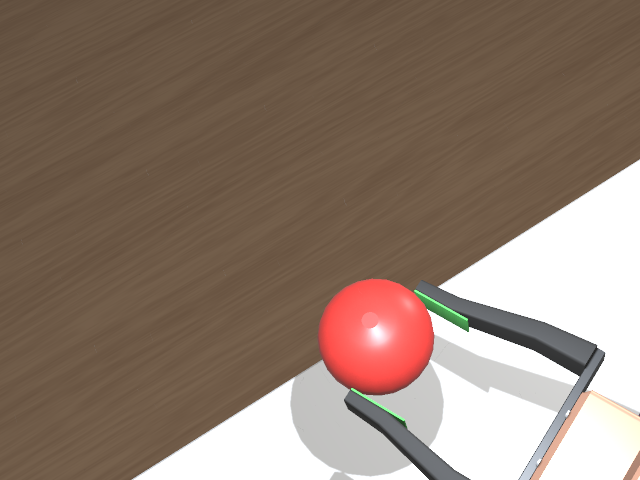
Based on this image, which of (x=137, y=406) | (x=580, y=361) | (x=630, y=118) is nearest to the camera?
(x=580, y=361)

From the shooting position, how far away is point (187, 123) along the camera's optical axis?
2.213 metres

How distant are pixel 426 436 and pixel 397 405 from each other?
0.036 m

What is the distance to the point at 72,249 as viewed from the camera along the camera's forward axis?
208.2 centimetres

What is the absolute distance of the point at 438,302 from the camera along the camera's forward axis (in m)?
0.815

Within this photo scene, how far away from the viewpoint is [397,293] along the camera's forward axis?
0.801 metres

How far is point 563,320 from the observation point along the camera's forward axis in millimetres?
1127

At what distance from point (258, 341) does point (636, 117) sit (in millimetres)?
762

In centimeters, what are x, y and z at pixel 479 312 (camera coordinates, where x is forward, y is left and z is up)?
(80.8, -9.8, -4.5)

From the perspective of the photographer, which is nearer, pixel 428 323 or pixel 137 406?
pixel 428 323

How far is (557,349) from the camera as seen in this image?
2.595 feet

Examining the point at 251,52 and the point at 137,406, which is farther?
the point at 251,52

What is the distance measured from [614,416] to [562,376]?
32.9cm

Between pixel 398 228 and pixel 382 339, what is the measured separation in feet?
4.358

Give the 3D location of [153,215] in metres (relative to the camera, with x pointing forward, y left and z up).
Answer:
(2.116, 0.268, 0.039)

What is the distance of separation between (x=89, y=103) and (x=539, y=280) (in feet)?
4.138

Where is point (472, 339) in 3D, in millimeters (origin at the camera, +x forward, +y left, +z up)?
(1117, -130, -85)

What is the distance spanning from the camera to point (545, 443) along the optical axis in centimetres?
77.7

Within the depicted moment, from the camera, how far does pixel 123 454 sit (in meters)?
1.902

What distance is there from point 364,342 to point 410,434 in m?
0.062

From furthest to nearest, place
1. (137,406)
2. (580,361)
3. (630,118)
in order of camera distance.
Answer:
(630,118) > (137,406) > (580,361)

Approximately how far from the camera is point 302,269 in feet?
6.779

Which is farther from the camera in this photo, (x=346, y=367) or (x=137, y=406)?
(x=137, y=406)
